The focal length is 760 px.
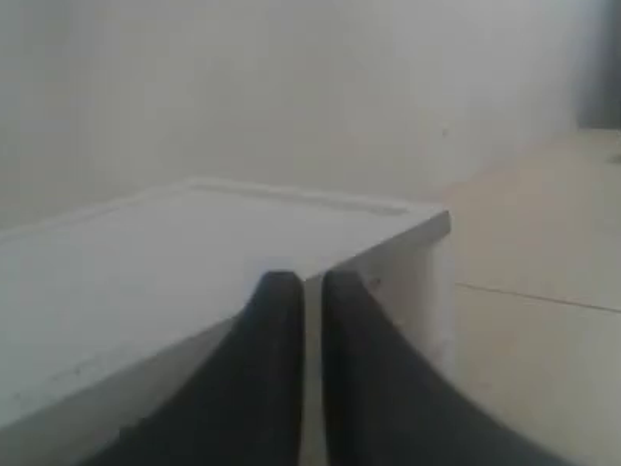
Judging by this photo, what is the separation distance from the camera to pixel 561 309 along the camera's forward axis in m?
0.909

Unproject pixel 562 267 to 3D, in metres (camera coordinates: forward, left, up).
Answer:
(1.033, -0.336, -0.045)

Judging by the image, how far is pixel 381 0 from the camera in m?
1.128

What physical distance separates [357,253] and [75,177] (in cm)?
41.7

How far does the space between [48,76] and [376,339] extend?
0.691 meters

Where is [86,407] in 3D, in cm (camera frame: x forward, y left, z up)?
(30.5, 8.6, -6.6)

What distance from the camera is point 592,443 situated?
0.652m

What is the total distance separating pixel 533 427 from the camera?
68.1cm

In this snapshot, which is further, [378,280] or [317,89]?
[317,89]

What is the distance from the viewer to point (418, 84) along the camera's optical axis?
125.1 cm

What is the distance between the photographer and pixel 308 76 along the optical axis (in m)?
1.016

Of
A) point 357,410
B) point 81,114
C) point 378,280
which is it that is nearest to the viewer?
point 357,410

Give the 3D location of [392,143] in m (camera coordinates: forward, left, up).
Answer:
(1.209, -0.130, 0.142)

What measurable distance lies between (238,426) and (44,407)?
0.238m

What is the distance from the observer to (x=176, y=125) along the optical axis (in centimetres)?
84.6

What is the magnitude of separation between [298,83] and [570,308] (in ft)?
1.436

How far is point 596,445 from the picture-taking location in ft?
2.131

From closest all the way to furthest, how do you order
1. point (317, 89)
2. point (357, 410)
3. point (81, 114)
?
point (357, 410)
point (81, 114)
point (317, 89)

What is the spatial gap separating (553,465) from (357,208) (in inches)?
19.03

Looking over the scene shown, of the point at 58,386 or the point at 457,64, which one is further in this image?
the point at 457,64

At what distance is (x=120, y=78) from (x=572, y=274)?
24.56 inches

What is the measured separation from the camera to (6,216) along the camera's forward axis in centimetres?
70.9

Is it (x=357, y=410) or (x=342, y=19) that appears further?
(x=342, y=19)
